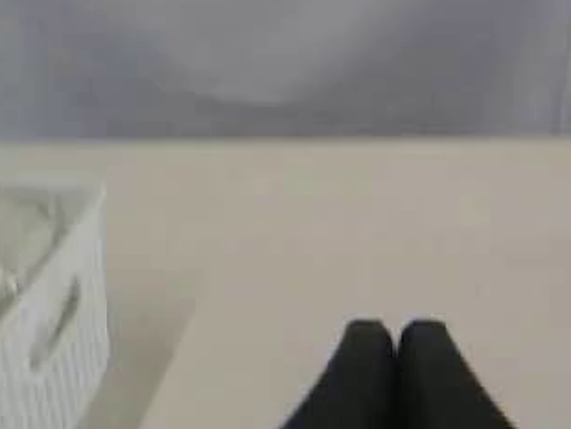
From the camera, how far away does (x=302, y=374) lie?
446 mm

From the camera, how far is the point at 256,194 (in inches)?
23.75

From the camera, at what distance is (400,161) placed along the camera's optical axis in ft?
2.060

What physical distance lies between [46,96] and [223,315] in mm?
393

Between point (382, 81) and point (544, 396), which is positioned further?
point (382, 81)

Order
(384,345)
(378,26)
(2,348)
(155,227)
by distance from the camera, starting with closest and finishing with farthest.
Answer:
(384,345) < (2,348) < (155,227) < (378,26)

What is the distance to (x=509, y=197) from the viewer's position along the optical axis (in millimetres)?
571

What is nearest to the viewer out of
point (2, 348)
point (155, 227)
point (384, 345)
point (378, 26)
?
point (384, 345)

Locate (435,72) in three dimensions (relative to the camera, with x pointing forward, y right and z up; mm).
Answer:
(753, 126, 120)

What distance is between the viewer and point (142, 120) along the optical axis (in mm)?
810

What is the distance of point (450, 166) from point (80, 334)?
28.4 centimetres

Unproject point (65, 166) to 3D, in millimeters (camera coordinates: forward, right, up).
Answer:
(659, -154, 34)

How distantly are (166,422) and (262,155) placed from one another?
266 millimetres

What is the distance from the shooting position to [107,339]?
47.2 cm

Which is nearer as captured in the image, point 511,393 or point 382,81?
point 511,393

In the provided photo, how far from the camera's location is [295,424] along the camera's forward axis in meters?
0.089

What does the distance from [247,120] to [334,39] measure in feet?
0.350

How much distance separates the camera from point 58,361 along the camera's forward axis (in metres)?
0.422

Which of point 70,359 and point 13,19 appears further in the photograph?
point 13,19

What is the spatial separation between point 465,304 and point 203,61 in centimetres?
38.5

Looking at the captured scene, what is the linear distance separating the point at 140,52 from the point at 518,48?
1.047ft

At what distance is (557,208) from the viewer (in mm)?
555

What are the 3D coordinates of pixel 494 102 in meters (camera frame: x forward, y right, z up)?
(0.758, 0.178, 0.096)
